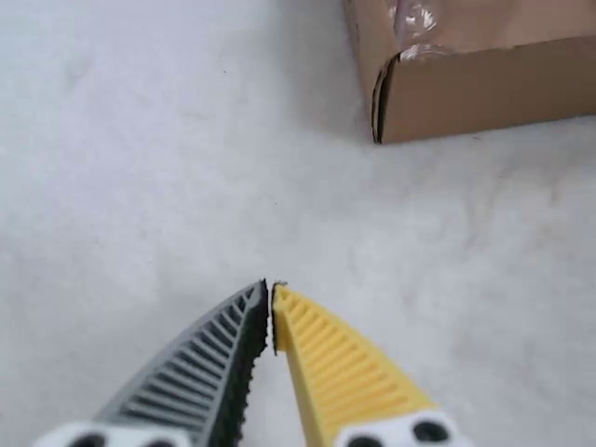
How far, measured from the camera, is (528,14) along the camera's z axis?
0.641 ft

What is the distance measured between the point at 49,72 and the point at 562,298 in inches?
10.22

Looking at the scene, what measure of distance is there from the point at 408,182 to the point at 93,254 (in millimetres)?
137

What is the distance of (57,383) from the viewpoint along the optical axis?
160 mm

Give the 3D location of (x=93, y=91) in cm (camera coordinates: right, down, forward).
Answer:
(-10.4, -6.7, 21.3)

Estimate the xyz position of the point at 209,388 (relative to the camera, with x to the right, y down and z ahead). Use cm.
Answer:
(-1.9, 3.4, 8.8)

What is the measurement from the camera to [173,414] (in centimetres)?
8.0

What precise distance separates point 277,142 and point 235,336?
0.109 m

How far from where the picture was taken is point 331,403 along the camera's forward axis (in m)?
0.085

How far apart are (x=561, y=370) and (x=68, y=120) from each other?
0.775 ft

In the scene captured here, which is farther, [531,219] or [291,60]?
[291,60]

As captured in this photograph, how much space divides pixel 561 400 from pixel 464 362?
0.033 metres

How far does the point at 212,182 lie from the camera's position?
0.614 ft

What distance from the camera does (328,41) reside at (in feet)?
0.691

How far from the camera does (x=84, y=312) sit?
170 mm

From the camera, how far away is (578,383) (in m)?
0.143

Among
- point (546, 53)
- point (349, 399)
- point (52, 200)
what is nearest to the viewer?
point (349, 399)

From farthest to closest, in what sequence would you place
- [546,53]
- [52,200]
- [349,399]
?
[52,200], [546,53], [349,399]

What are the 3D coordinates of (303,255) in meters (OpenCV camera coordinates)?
(0.002, 0.013, 0.170)

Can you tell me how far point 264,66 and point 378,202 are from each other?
9.1cm

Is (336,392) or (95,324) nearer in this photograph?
(336,392)

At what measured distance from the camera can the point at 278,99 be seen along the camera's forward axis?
20.1 cm

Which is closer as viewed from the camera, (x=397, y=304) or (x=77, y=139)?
(x=397, y=304)
